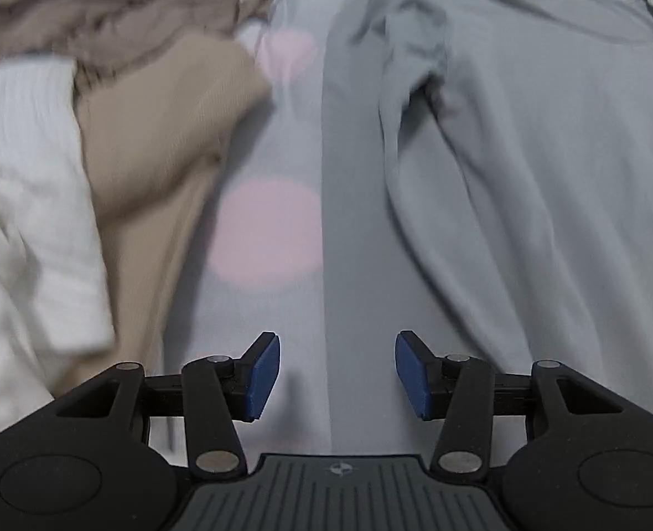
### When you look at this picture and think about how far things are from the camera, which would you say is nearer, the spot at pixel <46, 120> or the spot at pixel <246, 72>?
Should be the spot at pixel <46, 120>.

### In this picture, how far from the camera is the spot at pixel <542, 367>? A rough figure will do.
Maybe 9 cm.

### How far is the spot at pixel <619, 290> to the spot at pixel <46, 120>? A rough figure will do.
Roughly 32 cm in a straight line.

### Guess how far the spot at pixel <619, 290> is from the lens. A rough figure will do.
Somewhere near 19 cm.

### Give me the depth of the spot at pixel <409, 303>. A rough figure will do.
21 cm, roughly.

